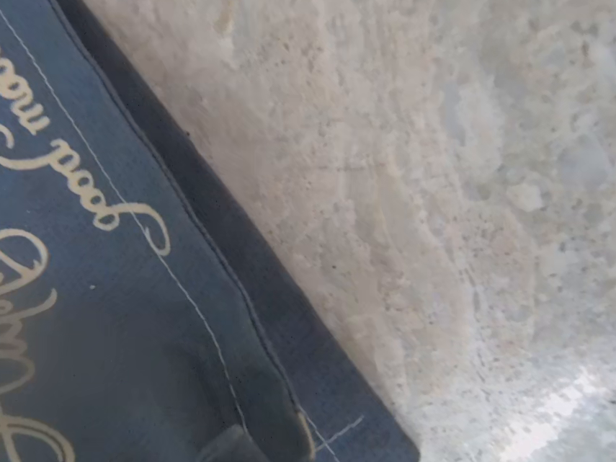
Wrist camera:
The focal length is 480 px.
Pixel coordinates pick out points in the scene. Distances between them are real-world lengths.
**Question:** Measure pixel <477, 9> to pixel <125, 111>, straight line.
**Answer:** 9.5 cm.

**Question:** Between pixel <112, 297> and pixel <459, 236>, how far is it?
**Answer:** 9.8 cm.

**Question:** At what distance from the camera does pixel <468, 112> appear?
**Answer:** 13.3 cm.

